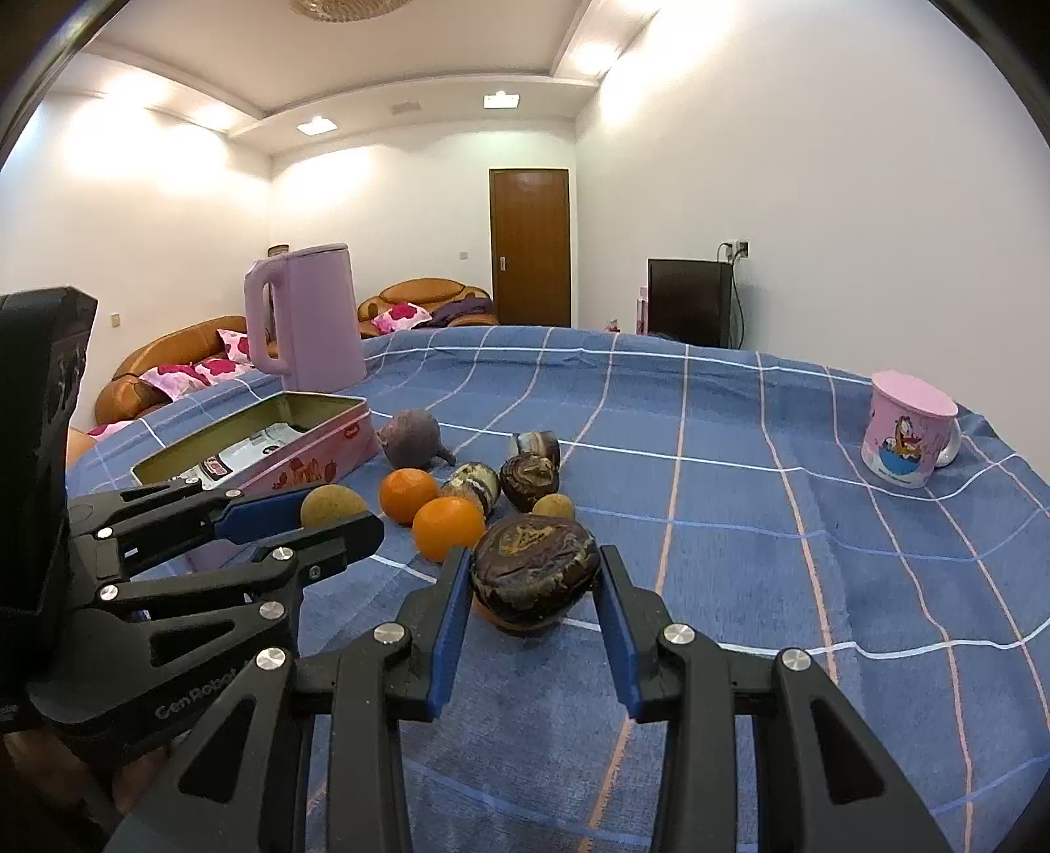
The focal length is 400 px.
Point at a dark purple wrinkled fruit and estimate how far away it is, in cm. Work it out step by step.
Location: (410, 439)
Edges: (387, 457), (440, 431)
Size in the image = √((440 - 387)² + (457 - 431)²) = 59 px
True size ≈ 4.5 cm
Depth = focal length × true size / size in the image = 400 × 4.5 / 59 = 30.5 cm
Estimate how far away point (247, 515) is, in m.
0.131
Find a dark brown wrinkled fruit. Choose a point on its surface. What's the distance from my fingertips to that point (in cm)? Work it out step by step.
Where the fingertips would meet: at (532, 562), depth ≈ 12.9 cm
Dark brown wrinkled fruit: at (533, 567), depth ≈ 10.1 cm
Forward = object depth - fingertip depth = 10.1 - 12.9 = -2.8 cm
Right of the fingertips ≈ 0.0 cm
Down from the fingertips ≈ -0.7 cm
Total distance = √(forward² + right² + down²) = √((-2.8)² + 0.0² + (-0.7)²) = 2.9 cm
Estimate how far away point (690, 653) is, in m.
0.069
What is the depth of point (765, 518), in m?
0.229
